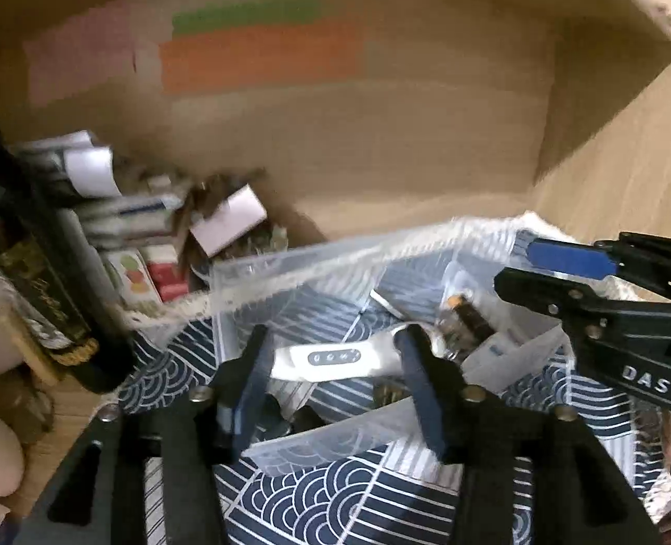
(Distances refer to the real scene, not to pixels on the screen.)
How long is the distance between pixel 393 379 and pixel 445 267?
6.22 inches

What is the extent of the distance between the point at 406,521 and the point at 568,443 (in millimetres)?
164

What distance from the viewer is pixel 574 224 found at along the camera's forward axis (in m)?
0.380

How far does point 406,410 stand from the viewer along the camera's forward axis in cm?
16.5

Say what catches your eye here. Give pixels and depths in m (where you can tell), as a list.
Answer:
- clear plastic bin (287,267)
- blue wave-patterned cloth (339,504): 0.173 m
- dark bottle-shaped box (42,291)
- dark battery-like cylinder (469,319): 0.291 m

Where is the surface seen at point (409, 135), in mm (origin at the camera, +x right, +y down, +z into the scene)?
(90, -165, 356)

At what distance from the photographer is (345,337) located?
0.944 ft

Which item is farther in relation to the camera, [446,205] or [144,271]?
[446,205]

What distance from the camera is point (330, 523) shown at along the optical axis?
0.162 meters

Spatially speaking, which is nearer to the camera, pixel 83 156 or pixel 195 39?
pixel 83 156

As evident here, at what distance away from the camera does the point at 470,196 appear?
43.7 centimetres

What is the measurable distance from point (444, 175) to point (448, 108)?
94mm

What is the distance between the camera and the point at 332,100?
0.309m

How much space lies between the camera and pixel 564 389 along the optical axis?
229mm

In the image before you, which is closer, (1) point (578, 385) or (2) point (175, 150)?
(1) point (578, 385)

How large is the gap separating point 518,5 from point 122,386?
0.624m

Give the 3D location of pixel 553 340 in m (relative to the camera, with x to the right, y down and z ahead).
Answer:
(0.167, 0.055, 0.201)

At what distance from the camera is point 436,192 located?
0.418 m
